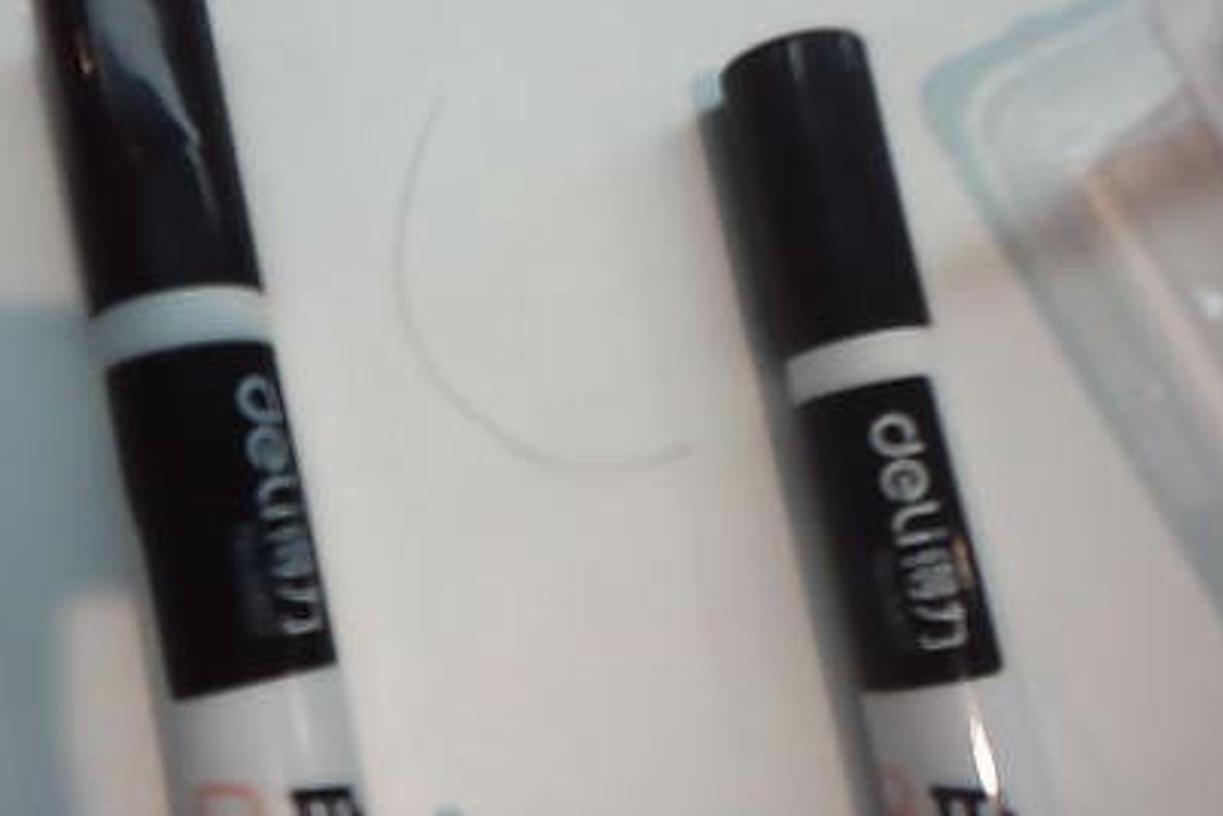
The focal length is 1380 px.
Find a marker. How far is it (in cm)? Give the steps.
Position in the image: (825, 266)
Endpoints: (842, 602), (978, 570)
Size in pixels = √((978 − 842)² + (602 − 570)²) = 140 px
Real size ≈ 1.2 cm
Distance from the camera = focal length × real size ÷ size in pixels = 1380 × 1.2 ÷ 140 = 11.8 cm
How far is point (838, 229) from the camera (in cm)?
13.1
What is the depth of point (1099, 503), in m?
0.147
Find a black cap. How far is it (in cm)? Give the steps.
Position in the image: (123, 10)
Endpoints: (62, 135), (223, 104)
Size in pixels = √((223 − 62)² + (135 − 104)²) = 164 px
Real size ≈ 1.3 cm
Distance from the camera = focal length × real size ÷ size in pixels = 1380 × 1.3 ÷ 164 = 10.9 cm
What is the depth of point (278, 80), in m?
0.133
